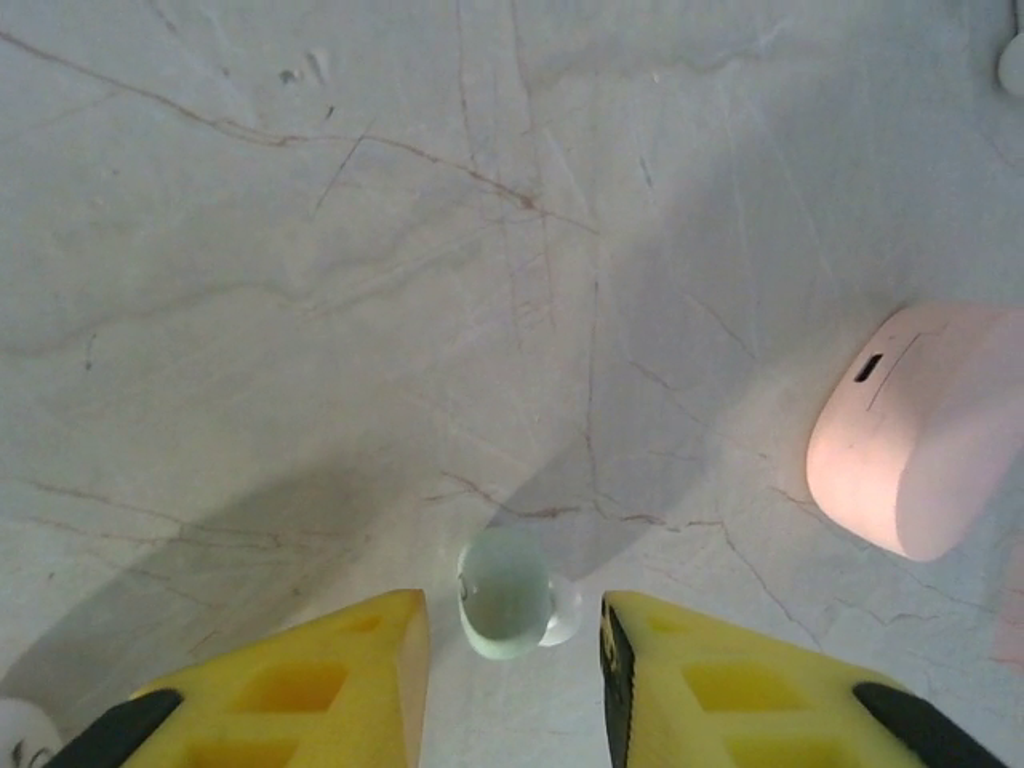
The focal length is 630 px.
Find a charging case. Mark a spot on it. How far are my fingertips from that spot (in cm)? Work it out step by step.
Where the fingertips would meet: at (514, 623), depth: about 9.3 cm
Charging case: at (919, 431), depth: about 12.2 cm
Forward = object depth - fingertip depth = 12.2 - 9.3 = 2.9 cm
Right of the fingertips: about 7.9 cm
Down from the fingertips: about -2.6 cm
Total distance = sqrt(forward^2 + right^2 + down^2) = sqrt(2.9^2 + 7.9^2 + (-2.6)^2) = 8.8 cm
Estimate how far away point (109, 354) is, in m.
0.075
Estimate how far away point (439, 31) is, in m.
0.084
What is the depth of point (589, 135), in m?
0.099
